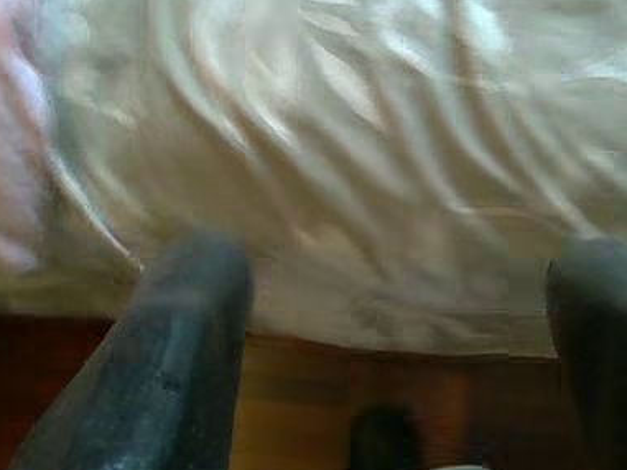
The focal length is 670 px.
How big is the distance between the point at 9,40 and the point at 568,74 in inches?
9.41

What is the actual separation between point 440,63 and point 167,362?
0.247 m

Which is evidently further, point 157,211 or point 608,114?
point 157,211

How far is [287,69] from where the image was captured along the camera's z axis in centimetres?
29.1

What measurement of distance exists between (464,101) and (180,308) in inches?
9.25

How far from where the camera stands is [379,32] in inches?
11.37

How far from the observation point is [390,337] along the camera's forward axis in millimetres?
379

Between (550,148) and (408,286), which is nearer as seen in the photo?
(550,148)

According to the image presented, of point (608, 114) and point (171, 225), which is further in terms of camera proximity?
point (171, 225)

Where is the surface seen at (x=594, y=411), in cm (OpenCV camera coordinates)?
(3.6, 2.3, 8.4)

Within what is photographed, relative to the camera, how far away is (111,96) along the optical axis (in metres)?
0.303

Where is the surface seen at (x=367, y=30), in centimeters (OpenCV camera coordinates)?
(2.3, -9.0, 28.9)

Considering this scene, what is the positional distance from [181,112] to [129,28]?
1.80 inches

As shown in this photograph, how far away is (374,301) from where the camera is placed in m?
0.348

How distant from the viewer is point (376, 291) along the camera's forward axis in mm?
338

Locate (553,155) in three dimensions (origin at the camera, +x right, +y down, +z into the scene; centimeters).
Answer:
(10.3, -3.4, 27.8)

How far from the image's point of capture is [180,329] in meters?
0.069

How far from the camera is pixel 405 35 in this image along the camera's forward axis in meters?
0.287

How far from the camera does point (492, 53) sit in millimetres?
283

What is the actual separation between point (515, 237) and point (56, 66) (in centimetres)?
21.9

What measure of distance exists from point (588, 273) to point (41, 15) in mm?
278
